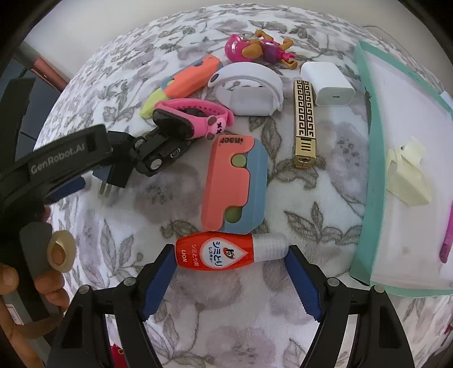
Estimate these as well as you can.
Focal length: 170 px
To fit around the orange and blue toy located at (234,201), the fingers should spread 42 millimeters.
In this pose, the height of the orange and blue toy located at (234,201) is 20 millimeters.
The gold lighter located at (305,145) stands 20 millimeters high.
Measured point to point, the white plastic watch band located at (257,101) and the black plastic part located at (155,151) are 97 millimeters apart.
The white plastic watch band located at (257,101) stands 46 millimeters high.
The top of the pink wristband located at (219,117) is 38 millimeters above the bed.
